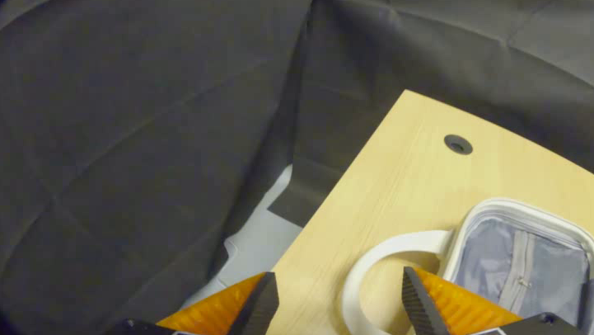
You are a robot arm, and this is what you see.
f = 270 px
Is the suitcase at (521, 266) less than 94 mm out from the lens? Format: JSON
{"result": false}
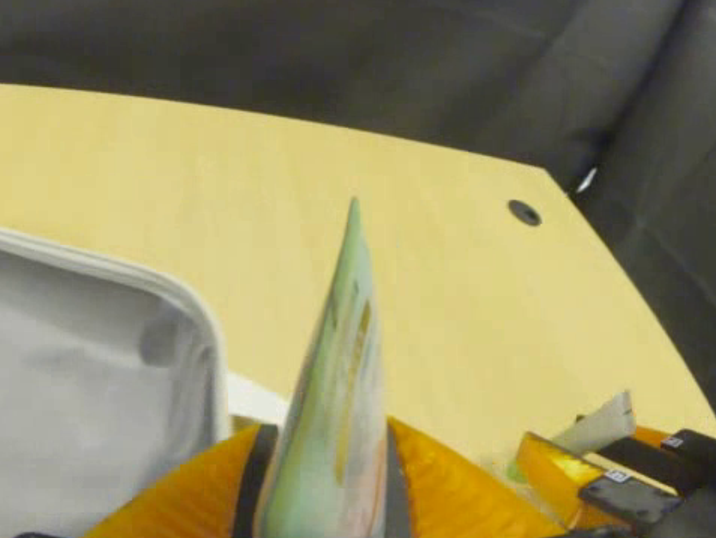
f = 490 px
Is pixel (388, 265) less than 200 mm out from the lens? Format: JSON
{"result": false}
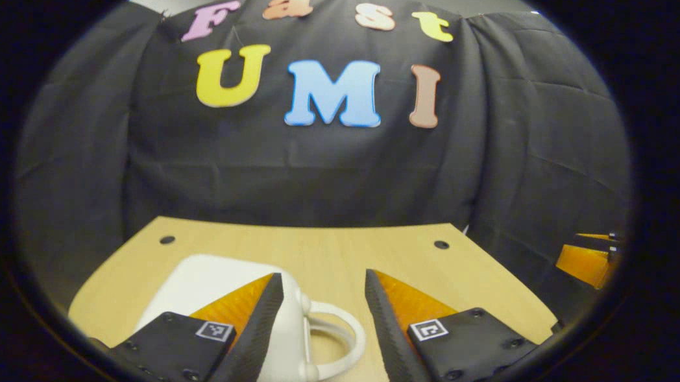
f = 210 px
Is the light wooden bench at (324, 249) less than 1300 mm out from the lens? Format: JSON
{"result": true}
